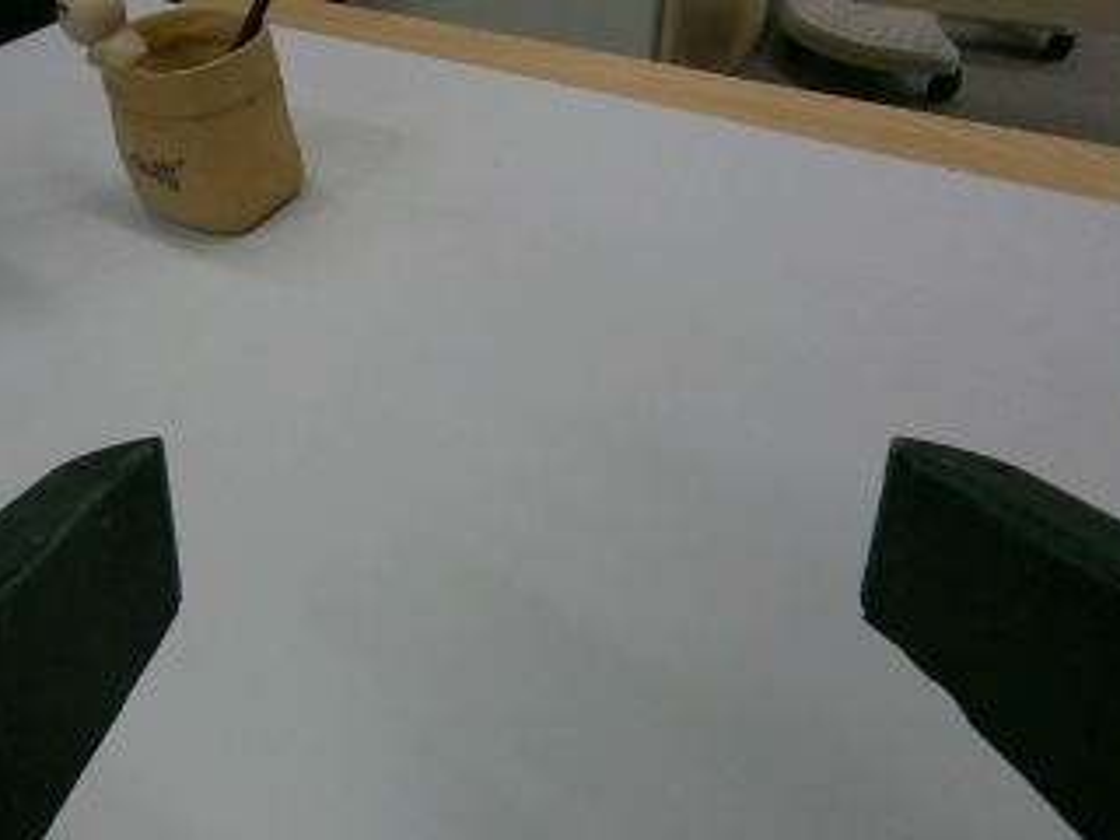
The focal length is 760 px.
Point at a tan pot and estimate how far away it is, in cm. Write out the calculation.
Location: (208, 138)
Endpoints: (117, 142), (283, 101)
Size in the image = sqrt((283 - 117)^2 + (142 - 101)^2) = 171 px
True size ≈ 7.6 cm
Distance = focal length * true size / size in the image = 760 * 7.6 / 171 = 33.8 cm
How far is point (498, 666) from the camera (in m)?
0.200
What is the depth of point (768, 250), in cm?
31.2
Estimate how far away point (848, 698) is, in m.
0.186
